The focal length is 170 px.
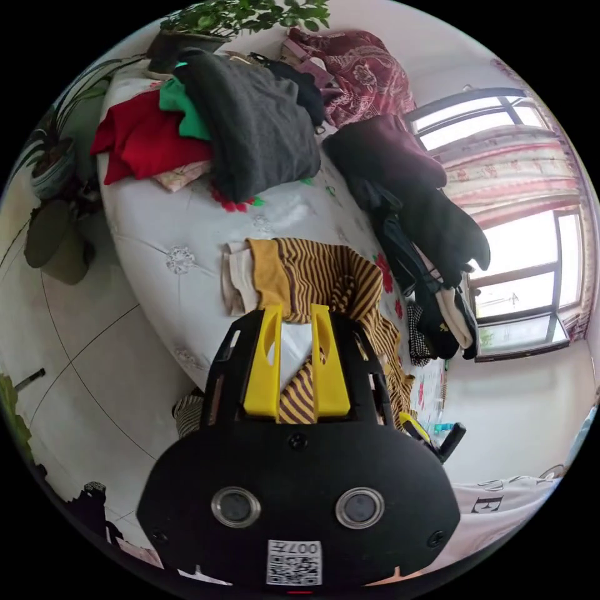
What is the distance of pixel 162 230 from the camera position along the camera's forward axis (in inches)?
6.34

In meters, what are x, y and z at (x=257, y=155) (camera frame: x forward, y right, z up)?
(0.178, -0.061, 0.199)

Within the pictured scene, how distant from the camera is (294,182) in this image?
0.34 meters

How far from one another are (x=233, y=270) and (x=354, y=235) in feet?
1.28

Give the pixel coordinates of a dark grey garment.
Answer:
(257, 124)

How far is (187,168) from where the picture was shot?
0.17m

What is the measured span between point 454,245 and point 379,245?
280 millimetres

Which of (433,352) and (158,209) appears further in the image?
(433,352)

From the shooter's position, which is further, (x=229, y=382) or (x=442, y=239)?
(x=442, y=239)

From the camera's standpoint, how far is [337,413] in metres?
0.06

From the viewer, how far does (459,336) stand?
54.4 cm

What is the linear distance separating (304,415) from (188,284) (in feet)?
0.87

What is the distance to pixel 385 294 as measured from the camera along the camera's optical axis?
56.9 cm

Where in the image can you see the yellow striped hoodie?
(325, 280)

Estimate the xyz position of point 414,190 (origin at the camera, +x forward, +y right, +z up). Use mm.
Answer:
(425, 353, 365)

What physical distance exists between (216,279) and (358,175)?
58.7cm

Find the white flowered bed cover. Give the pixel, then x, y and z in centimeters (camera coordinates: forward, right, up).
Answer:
(186,219), at (18.2, -15.2, 11.2)

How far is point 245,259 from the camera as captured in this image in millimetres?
228

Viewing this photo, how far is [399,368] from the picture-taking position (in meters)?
0.55

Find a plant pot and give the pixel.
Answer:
(56,250)

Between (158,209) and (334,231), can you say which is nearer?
(158,209)
